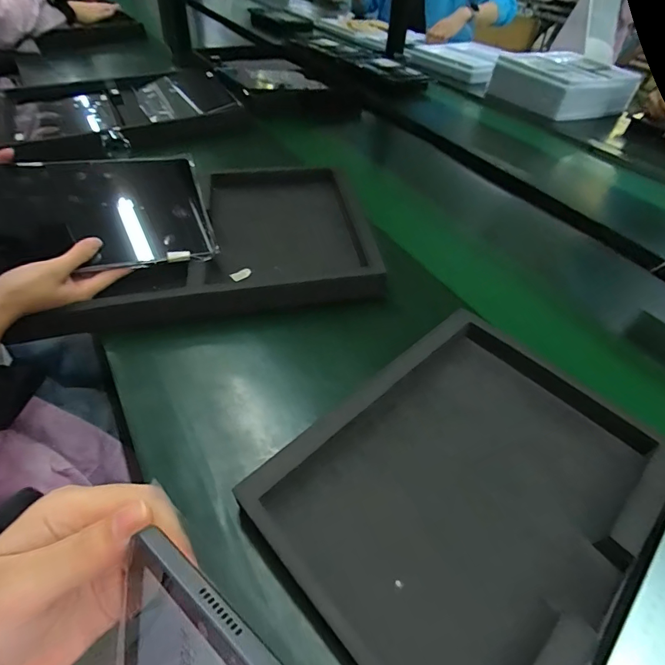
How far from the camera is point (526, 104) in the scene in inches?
41.57

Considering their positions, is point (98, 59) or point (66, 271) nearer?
point (66, 271)

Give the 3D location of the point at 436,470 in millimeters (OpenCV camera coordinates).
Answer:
(90, 120, 357)

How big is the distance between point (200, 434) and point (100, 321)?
0.17 meters

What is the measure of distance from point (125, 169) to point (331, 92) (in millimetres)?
608

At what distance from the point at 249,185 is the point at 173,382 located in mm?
364

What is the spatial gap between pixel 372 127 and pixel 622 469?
2.879 feet

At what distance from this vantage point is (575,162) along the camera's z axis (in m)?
1.06

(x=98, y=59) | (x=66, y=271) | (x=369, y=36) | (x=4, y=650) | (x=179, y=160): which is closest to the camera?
(x=4, y=650)

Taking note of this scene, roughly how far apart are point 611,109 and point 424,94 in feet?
1.58

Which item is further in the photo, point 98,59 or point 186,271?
point 98,59

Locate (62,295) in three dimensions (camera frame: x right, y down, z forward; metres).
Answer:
(-0.275, -0.037, 0.419)

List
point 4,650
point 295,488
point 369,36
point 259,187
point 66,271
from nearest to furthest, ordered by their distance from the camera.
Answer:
point 4,650, point 295,488, point 66,271, point 259,187, point 369,36

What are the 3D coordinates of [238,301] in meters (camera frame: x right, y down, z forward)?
(-0.106, -0.035, 0.461)

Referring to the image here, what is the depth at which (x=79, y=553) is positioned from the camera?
0.509 ft

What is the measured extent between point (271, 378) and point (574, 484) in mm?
289

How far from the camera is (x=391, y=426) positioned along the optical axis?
0.37 m

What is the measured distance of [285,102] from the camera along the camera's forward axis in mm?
906

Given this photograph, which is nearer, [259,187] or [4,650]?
[4,650]

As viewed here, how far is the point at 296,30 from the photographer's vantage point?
1.44 meters

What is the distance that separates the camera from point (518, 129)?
3.720 feet

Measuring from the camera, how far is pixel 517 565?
1.002 feet

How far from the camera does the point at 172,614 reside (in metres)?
0.28
